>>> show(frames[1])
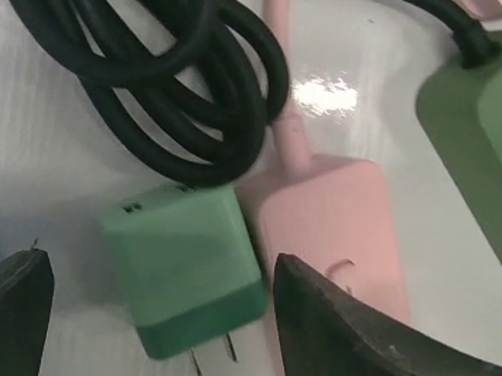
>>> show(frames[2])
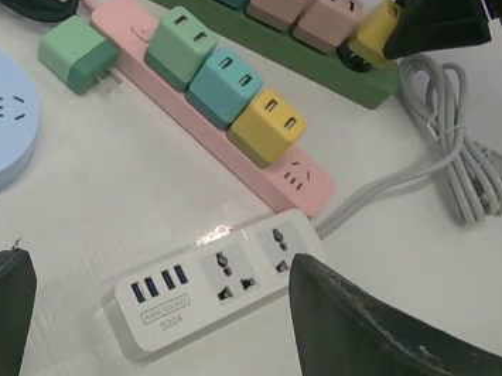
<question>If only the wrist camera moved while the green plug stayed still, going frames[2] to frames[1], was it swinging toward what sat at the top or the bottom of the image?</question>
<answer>the top</answer>
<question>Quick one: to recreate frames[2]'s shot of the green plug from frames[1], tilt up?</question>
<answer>no</answer>
